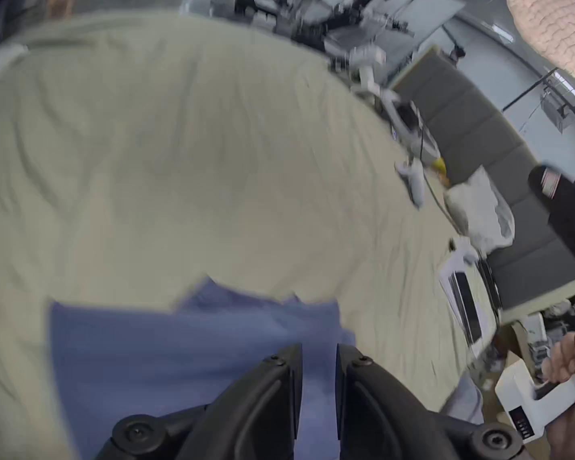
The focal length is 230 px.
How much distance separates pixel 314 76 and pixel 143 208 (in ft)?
1.98

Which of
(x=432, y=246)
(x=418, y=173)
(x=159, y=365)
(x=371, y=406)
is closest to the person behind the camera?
(x=371, y=406)

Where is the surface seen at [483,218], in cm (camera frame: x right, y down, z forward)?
(57.6, -5.1, 50.8)

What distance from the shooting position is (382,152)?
499 mm

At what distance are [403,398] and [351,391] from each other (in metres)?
0.02

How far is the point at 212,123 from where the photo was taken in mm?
277

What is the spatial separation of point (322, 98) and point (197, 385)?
580 millimetres

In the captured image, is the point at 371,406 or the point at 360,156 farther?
the point at 360,156

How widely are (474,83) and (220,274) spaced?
42.14 inches

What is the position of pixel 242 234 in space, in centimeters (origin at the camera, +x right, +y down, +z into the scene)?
(-4.4, 0.4, 22.1)

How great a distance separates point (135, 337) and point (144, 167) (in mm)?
160

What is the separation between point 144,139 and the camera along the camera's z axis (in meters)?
0.22

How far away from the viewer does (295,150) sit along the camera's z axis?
12.94 inches

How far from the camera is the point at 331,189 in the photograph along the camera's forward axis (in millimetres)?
325

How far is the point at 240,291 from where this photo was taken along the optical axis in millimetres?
192

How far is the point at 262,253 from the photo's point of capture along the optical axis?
22.2cm

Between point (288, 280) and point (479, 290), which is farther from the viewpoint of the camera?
point (479, 290)

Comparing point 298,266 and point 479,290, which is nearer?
point 298,266

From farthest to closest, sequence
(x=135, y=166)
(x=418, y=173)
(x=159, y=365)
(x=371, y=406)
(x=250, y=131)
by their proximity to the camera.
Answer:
(x=418, y=173), (x=250, y=131), (x=135, y=166), (x=159, y=365), (x=371, y=406)

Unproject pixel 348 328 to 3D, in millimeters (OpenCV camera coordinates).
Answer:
(63, 103, 219)

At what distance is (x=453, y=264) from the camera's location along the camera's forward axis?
0.40 meters

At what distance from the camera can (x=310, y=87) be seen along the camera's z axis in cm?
49.7

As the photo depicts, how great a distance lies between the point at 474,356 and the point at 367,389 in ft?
1.50
